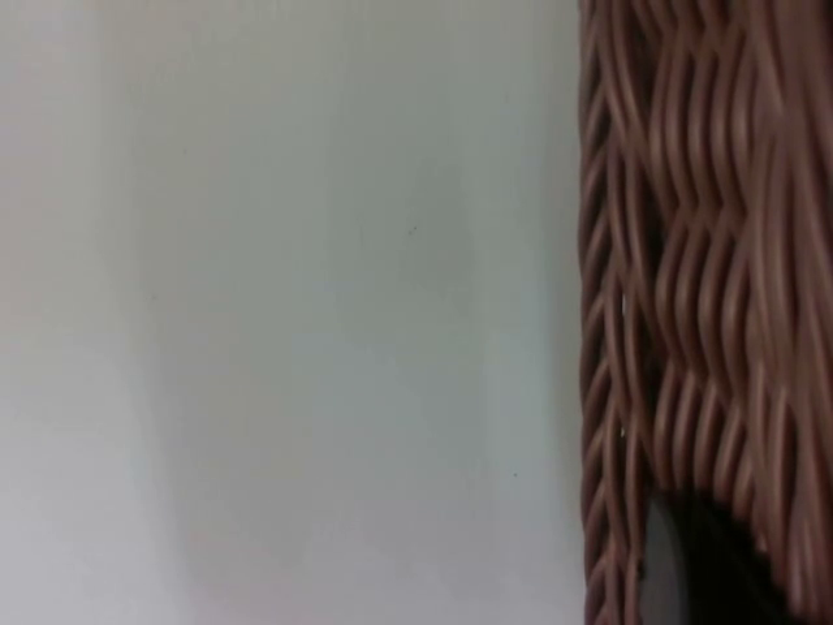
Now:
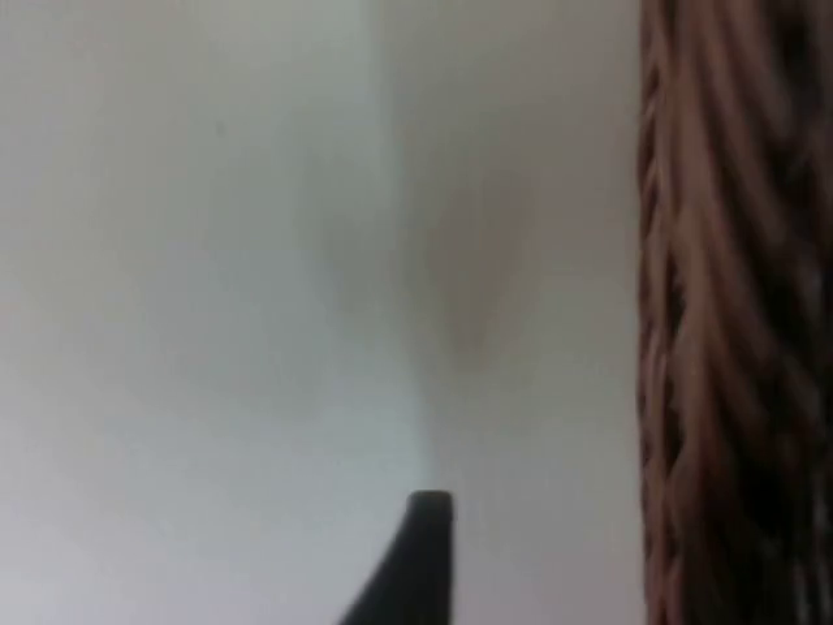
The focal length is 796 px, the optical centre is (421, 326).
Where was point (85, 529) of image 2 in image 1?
[44, 548]
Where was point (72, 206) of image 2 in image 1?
[57, 331]
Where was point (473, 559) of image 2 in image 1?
[315, 572]
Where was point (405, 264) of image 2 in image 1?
[270, 369]
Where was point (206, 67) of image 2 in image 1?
[149, 250]
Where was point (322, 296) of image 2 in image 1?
[215, 388]
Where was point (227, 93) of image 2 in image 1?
[160, 265]
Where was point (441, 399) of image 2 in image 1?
[293, 458]
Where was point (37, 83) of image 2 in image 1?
[43, 258]
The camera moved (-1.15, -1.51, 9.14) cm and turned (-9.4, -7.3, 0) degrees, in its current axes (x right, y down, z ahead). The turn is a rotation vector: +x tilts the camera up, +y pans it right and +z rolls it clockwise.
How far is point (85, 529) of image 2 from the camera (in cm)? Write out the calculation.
In image 1: (44, 548)
Lens distortion: small
With the camera's turn undone = (44, 548) rotated by (9.4, 7.3, 0) degrees = (171, 405)
Disparity in y = 405 - 529 = -124 px
Pixels from centre = 405 - 326 = 79 px
Depth = (focal length * move down - pixels from centre * move ahead) / disparity = (796 * (-1.51) - 79 * 9.14) / (-124) = (-1201.96 - 722.06) / (-124) = -1924.02 / (-124) = 15.5 cm
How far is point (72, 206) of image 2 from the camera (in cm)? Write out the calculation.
In image 1: (57, 331)
Lens distortion: small
With the camera's turn undone = (57, 331) rotated by (9.4, 7.3, 0) degrees = (170, 202)
Disparity in x = 170 - 72 = 98 px
Pixels from centre = 170 - 421 = -251 px
Depth = (focal length * move right - pixels from centre * move ahead) / disparity = (796 * (-1.15) - (-251) * 9.14) / 98 = (-915.4 - (-2294.14)) / 98 = 1378.74 / 98 = 14.1 cm
